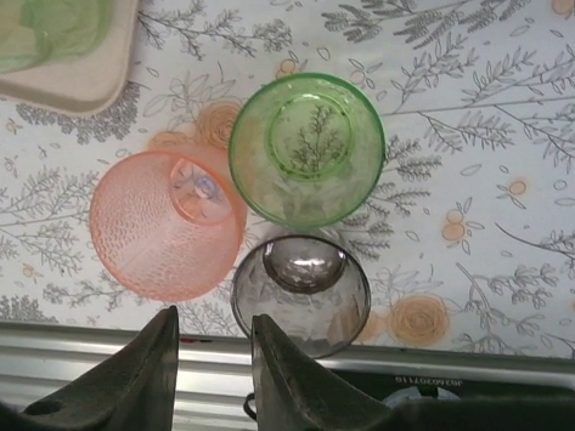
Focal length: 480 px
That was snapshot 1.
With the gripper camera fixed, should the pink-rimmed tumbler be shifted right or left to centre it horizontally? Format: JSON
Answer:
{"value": "right"}
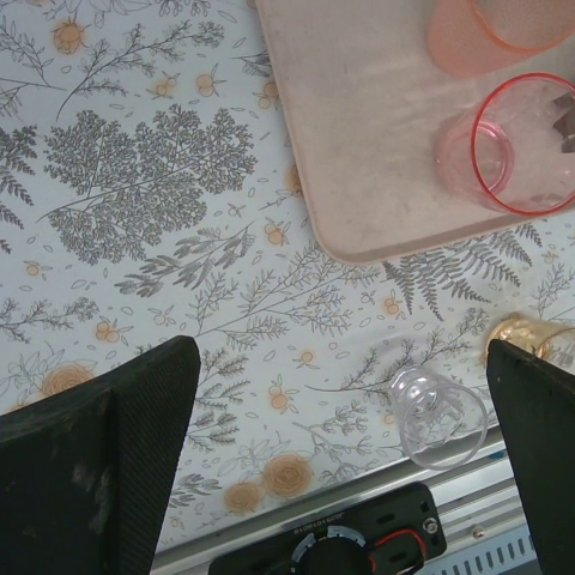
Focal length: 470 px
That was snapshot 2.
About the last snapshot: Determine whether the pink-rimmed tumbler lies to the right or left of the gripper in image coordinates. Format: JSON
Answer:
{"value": "right"}
